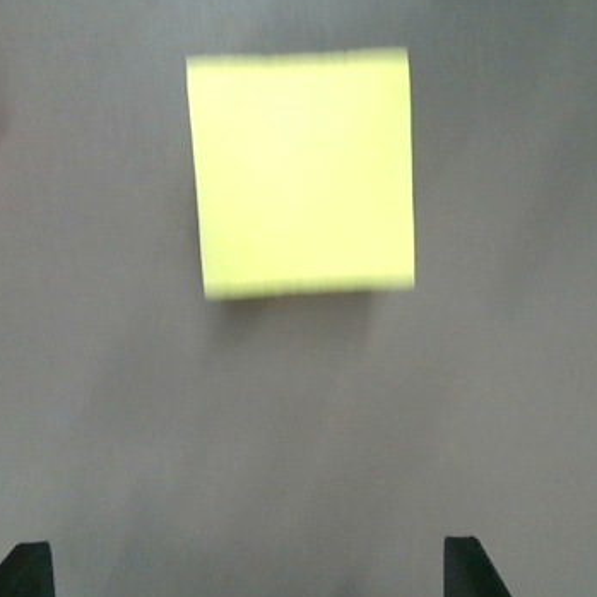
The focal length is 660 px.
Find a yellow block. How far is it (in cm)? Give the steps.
Position in the image: (301, 135)
Endpoints: (197, 178), (411, 169)
Span in pixels = sqrt((411 - 197)^2 + (178 - 169)^2) = 214 px
True span: about 5.9 cm
Distance from the camera = focal length * true span / span in pixels = 660 * 5.9 / 214 = 18.2 cm
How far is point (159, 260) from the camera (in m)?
0.242
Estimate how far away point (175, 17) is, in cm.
23.0
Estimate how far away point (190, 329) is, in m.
0.246
